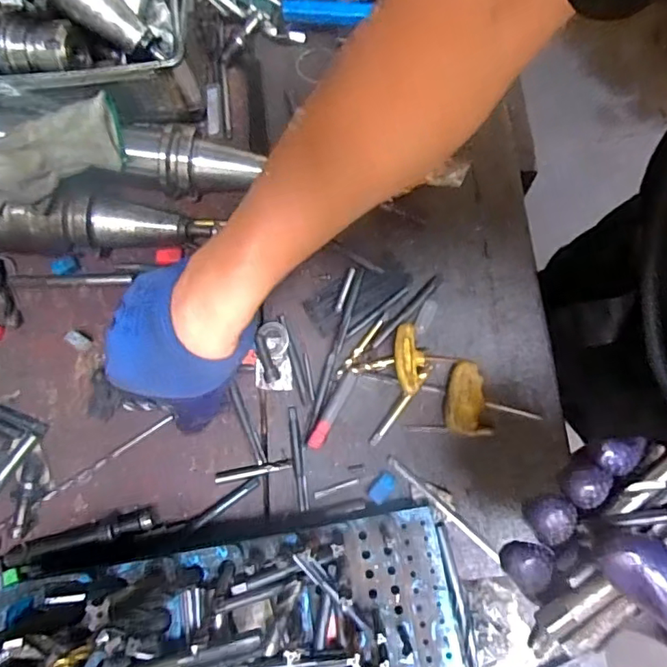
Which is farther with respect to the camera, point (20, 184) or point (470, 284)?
point (470, 284)

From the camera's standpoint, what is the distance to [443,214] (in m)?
0.476

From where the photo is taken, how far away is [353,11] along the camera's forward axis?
19.70 inches

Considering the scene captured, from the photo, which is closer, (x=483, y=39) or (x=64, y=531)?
(x=483, y=39)

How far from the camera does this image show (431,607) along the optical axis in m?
0.379

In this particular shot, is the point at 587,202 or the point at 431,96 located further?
the point at 587,202

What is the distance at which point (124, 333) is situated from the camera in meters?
0.361

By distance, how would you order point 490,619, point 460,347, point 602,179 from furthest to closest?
point 602,179 → point 460,347 → point 490,619

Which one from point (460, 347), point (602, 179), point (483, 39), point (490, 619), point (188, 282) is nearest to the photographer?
point (483, 39)

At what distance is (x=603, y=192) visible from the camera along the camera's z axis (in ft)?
4.753

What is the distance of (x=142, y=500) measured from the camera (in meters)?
0.421

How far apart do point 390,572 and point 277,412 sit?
14.8 cm

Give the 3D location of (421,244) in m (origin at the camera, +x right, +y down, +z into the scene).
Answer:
(0.078, -0.079, 0.473)

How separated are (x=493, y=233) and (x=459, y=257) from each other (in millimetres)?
38

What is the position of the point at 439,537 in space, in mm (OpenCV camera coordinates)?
(79, 151, 397)

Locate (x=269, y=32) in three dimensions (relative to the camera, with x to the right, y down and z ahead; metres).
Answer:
(-0.062, -0.291, 0.516)

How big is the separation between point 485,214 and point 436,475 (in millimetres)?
230

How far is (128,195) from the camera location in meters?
0.476

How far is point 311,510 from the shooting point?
41.4cm

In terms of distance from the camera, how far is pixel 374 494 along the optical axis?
0.418 m

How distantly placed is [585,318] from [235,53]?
0.395 meters

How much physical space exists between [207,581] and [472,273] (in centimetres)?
31.8

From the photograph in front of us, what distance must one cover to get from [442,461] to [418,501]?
0.122 feet
